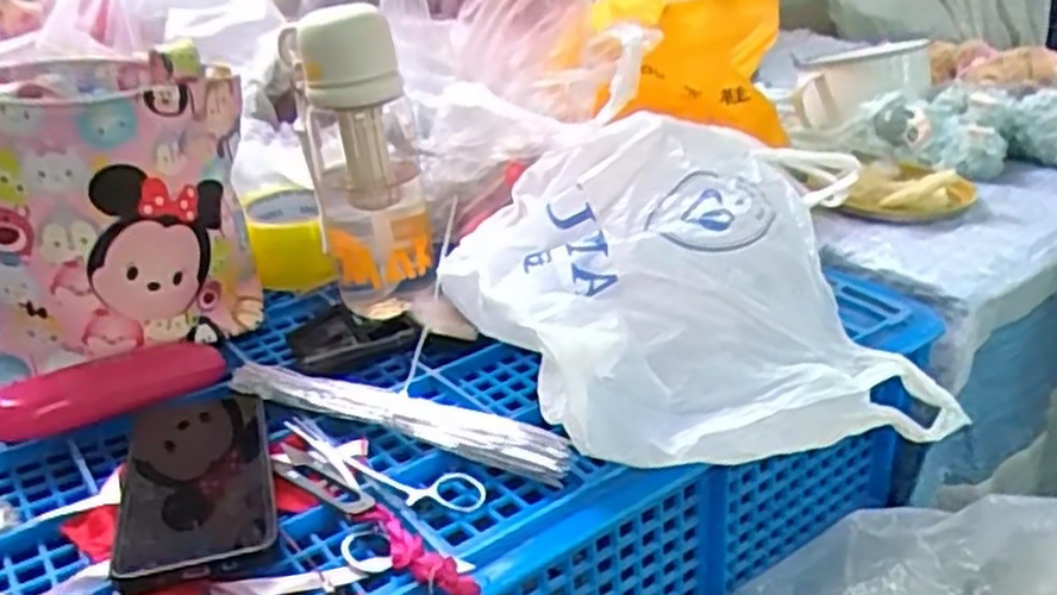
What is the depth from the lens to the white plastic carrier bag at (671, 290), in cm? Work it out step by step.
Opposite edges: (442, 262), (966, 423)
True span parallel to the image plane ≈ 35.0 cm
Apparent span = √((966 - 442)² + (423 - 262)²) = 548 px
Focal length ≈ 890 px
Depth = focal length × true span / apparent span = 890 × 35.0 / 548 = 56.8 cm
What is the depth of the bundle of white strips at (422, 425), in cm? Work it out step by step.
Opposite edges: (241, 365), (571, 463)
True span parallel to the image plane ≈ 21.4 cm
Apparent span = √((571 - 241)² + (463 - 365)²) = 344 px
Depth = focal length × true span / apparent span = 890 × 21.4 / 344 = 55.4 cm
